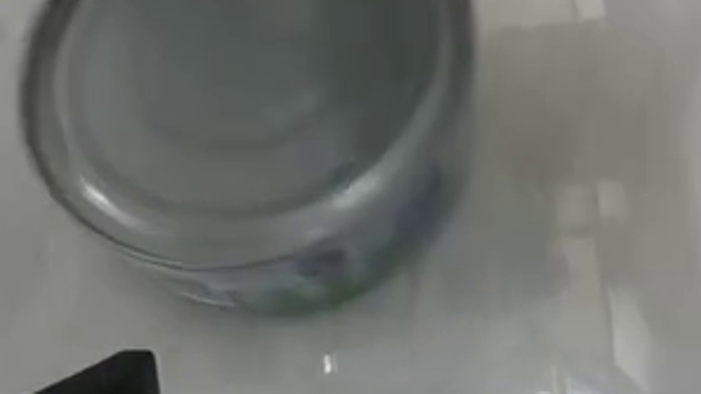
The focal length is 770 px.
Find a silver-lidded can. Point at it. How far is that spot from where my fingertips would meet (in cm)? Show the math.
Where the fingertips would meet: at (448, 383), depth ≈ 11.0 cm
Silver-lidded can: at (246, 100), depth ≈ 13.3 cm
Ahead = object depth - fingertip depth = 13.3 - 11.0 = 2.3 cm
Right of the fingertips ≈ -3.3 cm
Down from the fingertips ≈ -4.5 cm
Distance = √(ahead² + right² + down²) = √(2.3² + (-3.3)² + (-4.5)²) = 6.0 cm
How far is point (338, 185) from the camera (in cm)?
12.6
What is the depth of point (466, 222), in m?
0.157
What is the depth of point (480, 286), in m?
0.152
